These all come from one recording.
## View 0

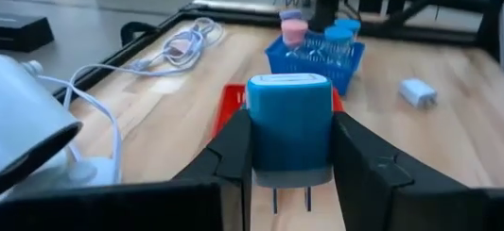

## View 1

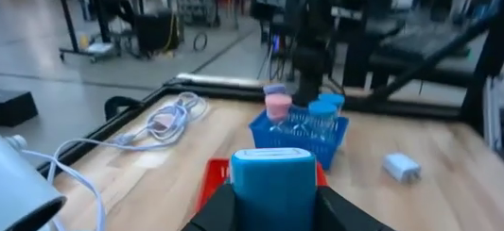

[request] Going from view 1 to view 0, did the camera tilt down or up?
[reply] down
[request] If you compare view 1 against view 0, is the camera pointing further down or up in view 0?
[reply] down
